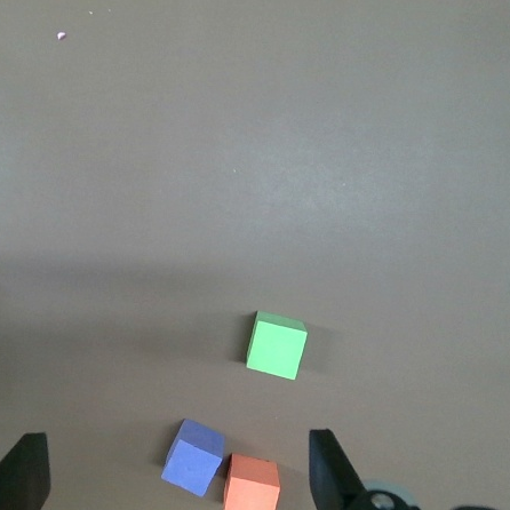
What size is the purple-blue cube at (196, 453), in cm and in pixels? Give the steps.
Actual span ≈ 8.0 cm
Edge pixels: (181, 486), (209, 427)
Span in pixels = √((209 − 181)² + (486 − 427)²) = 65 px
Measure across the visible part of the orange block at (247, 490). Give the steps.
Actual span ≈ 6.7 cm
Edge pixels: (225, 486), (278, 497)
Span in pixels = √((278 − 225)² + (497 − 486)²) = 54 px
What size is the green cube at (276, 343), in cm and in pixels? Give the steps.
Actual span ≈ 6.9 cm
Edge pixels: (270, 372), (283, 317)
Span in pixels = √((283 − 270)² + (372 − 317)²) = 57 px
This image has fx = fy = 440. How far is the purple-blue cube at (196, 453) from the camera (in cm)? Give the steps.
Depth = focal length × actual span / span in pixels = 440 × 8.0 / 65 = 54.2 cm
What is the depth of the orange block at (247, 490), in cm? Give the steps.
Depth = focal length × actual span / span in pixels = 440 × 6.7 / 54 = 54.6 cm
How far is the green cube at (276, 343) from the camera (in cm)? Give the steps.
Depth = focal length × actual span / span in pixels = 440 × 6.9 / 57 = 53.3 cm
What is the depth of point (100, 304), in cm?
58.2
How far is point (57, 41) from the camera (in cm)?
54.2
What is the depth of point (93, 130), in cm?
55.4
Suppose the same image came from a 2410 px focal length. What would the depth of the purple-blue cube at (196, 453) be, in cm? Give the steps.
Depth = focal length × actual span / span in pixels = 2410 × 8.0 / 65 = 296.6 cm
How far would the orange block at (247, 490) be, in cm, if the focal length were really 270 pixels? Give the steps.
Depth = focal length × actual span / span in pixels = 270 × 6.7 / 54 = 33.5 cm
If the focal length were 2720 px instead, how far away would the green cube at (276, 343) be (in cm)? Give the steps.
Depth = focal length × actual span / span in pixels = 2720 × 6.9 / 57 = 329.3 cm
